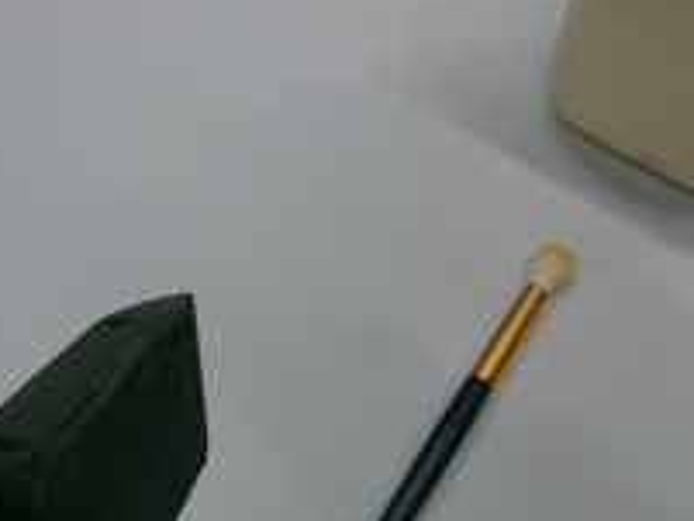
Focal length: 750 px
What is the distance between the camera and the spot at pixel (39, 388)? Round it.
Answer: approx. 3 inches
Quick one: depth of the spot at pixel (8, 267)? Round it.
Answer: approx. 9 inches
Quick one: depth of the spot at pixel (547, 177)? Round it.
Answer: approx. 10 inches
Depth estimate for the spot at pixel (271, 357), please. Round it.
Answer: approx. 8 inches
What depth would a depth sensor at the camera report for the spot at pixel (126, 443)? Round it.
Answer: approx. 3 inches
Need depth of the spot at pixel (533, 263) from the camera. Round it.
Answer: approx. 9 inches
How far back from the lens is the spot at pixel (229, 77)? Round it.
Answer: approx. 10 inches
